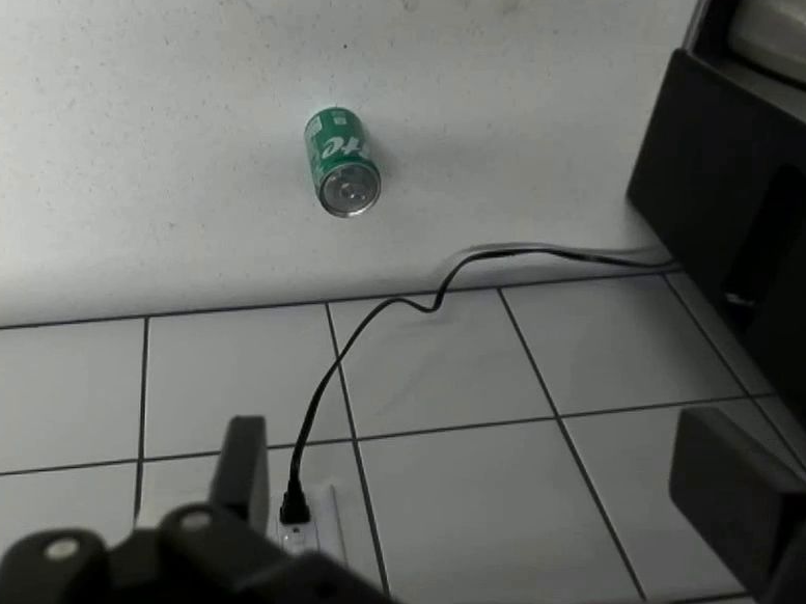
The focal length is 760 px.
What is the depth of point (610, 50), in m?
0.698
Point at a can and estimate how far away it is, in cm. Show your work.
Location: (345, 175)
Edge pixels: (310, 172), (370, 152)
Span in the image = √((370 − 310)² + (172 − 152)²) = 63 px
Actual span ≈ 5.4 cm
Depth = focal length × actual span / span in the image = 760 × 5.4 / 63 = 65.1 cm
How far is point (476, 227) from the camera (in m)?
0.824
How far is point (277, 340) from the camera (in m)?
0.824
